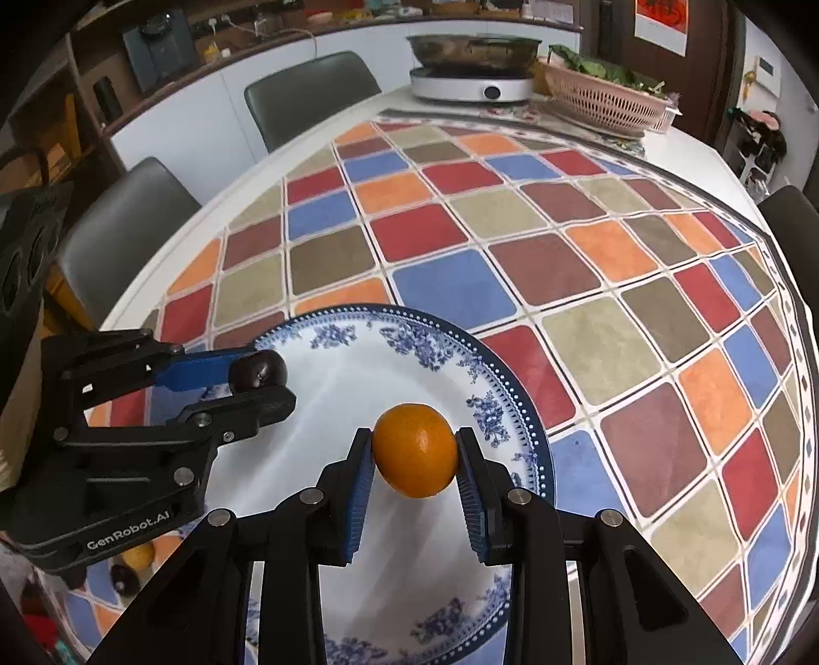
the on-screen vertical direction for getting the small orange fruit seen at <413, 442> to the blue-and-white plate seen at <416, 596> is down
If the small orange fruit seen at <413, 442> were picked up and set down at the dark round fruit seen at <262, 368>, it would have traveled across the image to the left.
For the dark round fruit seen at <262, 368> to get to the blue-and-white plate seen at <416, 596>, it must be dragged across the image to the right.
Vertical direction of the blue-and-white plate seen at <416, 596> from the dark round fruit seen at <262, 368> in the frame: down
